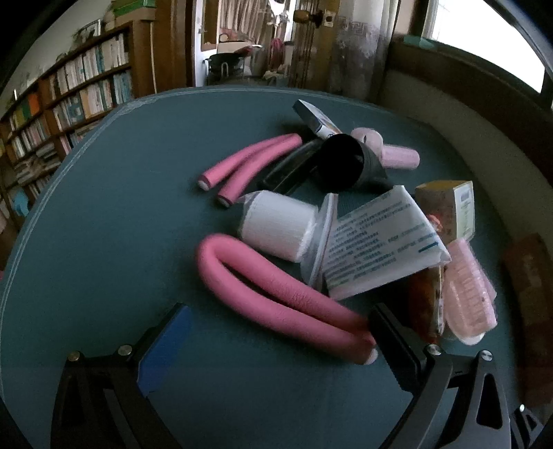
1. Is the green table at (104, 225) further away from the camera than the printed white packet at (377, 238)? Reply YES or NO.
YES
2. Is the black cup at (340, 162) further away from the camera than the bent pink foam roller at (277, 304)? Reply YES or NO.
YES
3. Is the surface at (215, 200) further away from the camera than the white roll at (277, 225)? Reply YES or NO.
YES
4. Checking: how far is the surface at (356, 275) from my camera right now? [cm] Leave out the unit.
11.1
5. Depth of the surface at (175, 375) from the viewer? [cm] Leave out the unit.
9.1
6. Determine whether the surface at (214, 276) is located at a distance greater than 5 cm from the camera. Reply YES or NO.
YES
